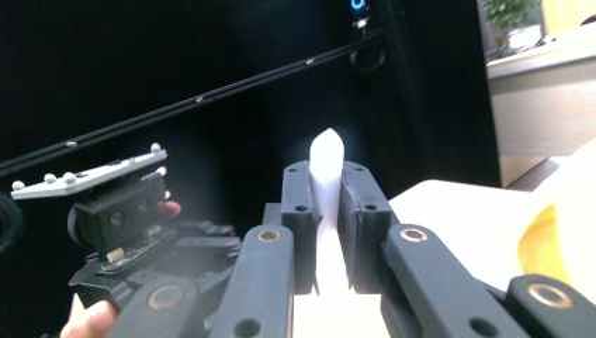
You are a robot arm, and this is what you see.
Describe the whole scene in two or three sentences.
Dark gripper jaws reach in from the bottom of the view with a slim white object between them, above a bright white surface. On the left, a hand is partly visible by another dark device topped with a light bar carrying small pale balls, in front of a large black backdrop. On the right there is a rounded white and yellow-orange object, with a pale counter or desk and some green leaves in the background.
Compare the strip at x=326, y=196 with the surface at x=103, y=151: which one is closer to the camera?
The strip at x=326, y=196.
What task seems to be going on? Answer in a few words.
Handling a small item with a gripper.
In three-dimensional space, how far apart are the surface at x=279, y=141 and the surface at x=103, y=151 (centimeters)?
Roughly 73cm.
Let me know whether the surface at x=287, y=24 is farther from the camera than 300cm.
No.
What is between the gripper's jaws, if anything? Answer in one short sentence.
A slim white object with a tapered tip is between the jaws.
